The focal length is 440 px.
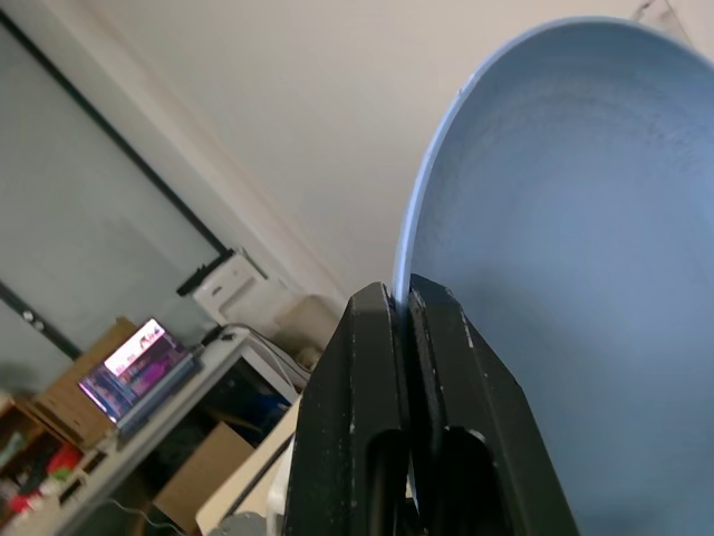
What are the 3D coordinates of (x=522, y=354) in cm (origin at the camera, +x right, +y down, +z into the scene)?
(4.7, 2.4, 12.0)

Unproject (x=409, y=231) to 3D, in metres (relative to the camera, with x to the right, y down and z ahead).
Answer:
(0.012, -0.007, 0.091)

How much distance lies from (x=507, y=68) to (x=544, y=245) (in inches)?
2.05

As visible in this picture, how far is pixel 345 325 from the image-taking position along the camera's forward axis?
76mm

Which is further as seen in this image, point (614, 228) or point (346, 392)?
point (614, 228)

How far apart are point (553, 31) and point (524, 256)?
0.064m

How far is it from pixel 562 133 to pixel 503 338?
7.3cm

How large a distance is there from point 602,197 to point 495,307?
6.5cm

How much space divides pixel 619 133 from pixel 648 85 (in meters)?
0.020

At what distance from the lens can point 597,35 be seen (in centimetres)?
13.4

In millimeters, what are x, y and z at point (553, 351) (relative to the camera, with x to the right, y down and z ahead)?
(58, 24, 126)

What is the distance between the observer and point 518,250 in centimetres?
12.9

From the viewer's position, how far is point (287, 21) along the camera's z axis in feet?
2.866

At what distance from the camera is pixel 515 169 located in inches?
5.22

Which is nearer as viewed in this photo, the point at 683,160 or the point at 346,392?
the point at 346,392

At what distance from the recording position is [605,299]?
5.47 inches

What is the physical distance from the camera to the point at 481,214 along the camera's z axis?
125 mm

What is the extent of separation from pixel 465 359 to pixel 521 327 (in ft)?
0.204

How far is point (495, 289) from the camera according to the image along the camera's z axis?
0.400ft

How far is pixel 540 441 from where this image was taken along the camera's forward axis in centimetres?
6.1

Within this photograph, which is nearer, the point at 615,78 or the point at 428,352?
the point at 428,352
